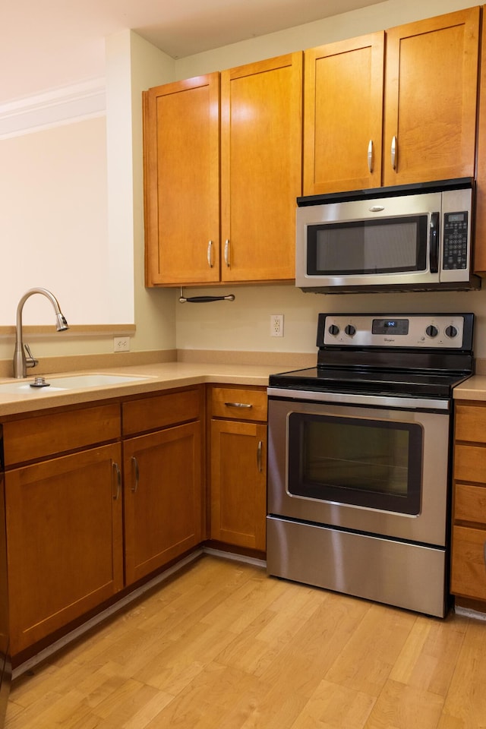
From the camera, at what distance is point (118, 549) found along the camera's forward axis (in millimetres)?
1966

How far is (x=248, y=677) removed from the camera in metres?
1.65

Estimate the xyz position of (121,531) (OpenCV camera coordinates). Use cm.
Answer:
(-44, 61, 197)

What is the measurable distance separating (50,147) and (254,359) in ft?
7.24

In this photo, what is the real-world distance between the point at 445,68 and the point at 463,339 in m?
1.05

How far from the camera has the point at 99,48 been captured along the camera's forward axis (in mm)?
2912

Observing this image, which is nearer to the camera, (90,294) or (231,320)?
(231,320)

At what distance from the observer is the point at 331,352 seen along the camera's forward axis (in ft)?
8.36

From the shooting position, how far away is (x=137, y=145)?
9.25ft

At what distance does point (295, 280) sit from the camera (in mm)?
2482

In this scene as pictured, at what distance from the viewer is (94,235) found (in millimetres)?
3566

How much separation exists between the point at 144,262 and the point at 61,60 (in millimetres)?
1271

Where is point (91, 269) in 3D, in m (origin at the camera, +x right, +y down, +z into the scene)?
(-1.00, -0.63, 3.58)

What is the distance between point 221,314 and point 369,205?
1096 millimetres

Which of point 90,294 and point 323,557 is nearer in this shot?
point 323,557

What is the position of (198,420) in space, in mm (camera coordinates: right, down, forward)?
(-195, 245, 2389)

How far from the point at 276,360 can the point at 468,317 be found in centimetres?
97

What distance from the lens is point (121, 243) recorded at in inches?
113

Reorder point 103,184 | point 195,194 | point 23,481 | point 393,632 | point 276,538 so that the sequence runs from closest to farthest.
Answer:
point 23,481, point 393,632, point 276,538, point 195,194, point 103,184

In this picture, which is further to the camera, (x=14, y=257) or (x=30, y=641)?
(x=14, y=257)

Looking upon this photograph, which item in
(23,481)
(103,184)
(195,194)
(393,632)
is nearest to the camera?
(23,481)

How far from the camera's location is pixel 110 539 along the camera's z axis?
1926 millimetres

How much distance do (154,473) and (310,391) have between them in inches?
27.4
